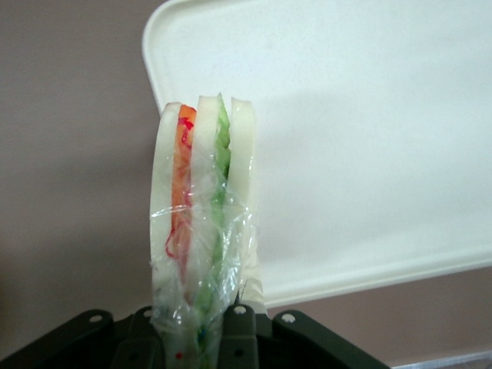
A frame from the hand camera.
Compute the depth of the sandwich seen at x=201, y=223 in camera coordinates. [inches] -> 4.7
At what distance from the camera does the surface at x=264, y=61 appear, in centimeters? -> 23.2
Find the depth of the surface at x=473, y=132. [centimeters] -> 24.9
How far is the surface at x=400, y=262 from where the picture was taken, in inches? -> 11.2
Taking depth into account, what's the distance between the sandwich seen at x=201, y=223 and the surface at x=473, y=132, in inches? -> 10.0
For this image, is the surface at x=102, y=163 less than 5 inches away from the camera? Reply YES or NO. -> NO
